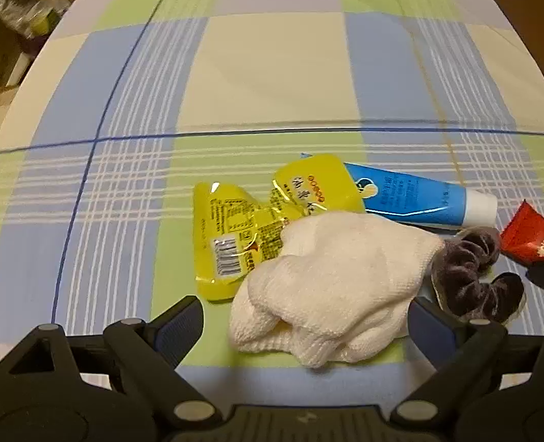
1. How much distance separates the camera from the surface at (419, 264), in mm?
169 mm
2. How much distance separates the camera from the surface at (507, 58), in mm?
328 mm
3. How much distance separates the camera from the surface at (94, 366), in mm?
92 mm
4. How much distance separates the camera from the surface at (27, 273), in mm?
235 mm
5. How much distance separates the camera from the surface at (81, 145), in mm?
290 mm
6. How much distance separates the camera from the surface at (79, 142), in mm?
292 mm
